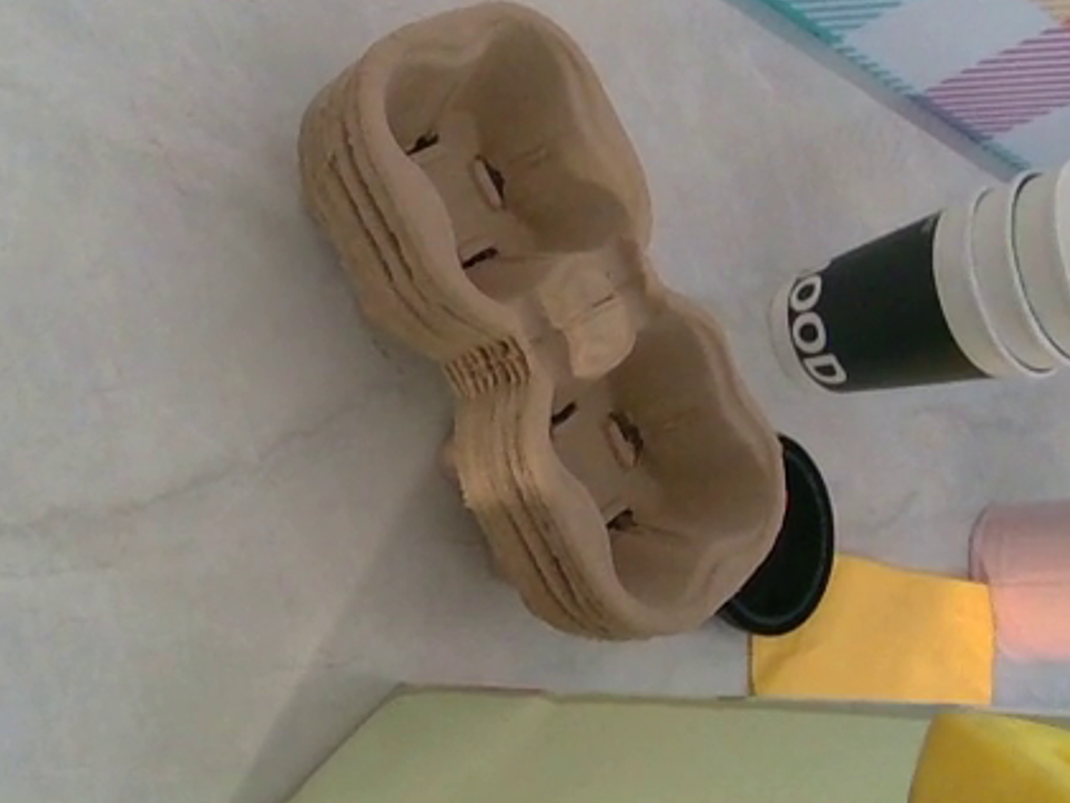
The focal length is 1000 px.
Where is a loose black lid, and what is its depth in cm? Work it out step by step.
Position in the image: (799, 545)
Edge pixels: (760, 634), (818, 471)
Size in the image = √((818 − 760)² + (634 − 471)²) = 173 px
Physical size ≈ 8.1 cm
Distance = focal length × physical size / size in the image = 1000 × 8.1 / 173 = 46.8 cm
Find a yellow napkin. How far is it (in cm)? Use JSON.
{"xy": [878, 631], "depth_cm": 50.3}
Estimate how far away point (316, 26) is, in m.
0.39
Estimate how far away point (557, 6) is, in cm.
46.7
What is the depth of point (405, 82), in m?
0.31
